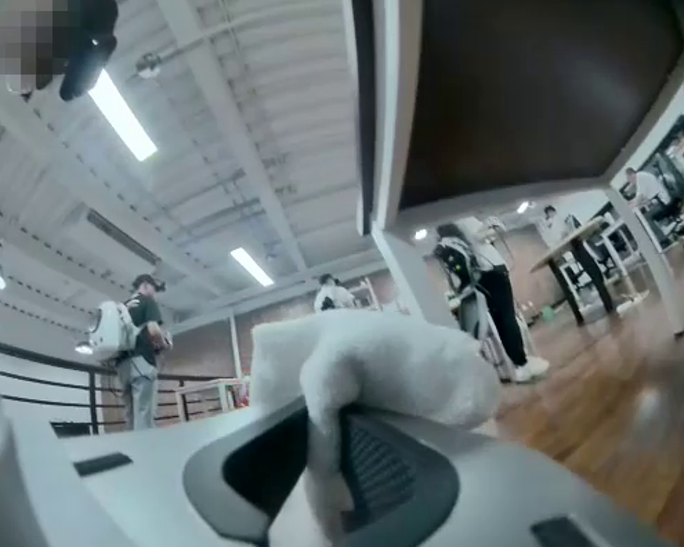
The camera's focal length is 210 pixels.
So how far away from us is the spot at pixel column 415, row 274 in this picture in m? 0.32 meters
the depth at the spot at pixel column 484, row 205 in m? 0.43 meters
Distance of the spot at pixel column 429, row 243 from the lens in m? 4.76 meters
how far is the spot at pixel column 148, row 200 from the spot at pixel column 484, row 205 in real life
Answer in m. 3.35 meters
